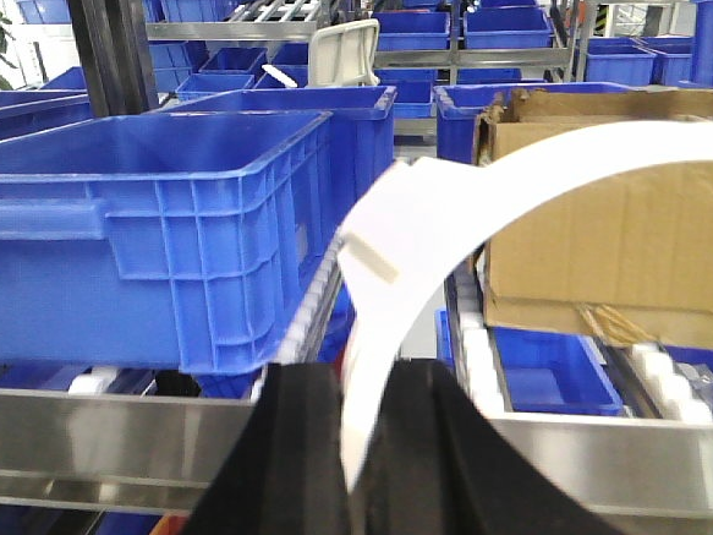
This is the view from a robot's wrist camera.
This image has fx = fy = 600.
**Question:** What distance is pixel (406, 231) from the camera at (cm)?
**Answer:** 11.0 cm

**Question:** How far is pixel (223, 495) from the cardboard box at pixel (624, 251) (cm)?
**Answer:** 48.1 cm

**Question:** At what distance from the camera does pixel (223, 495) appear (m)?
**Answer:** 0.079 m

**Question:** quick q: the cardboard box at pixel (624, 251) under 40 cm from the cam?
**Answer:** no

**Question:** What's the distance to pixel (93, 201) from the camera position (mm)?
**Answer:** 432 mm

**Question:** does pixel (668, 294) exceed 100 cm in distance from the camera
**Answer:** no

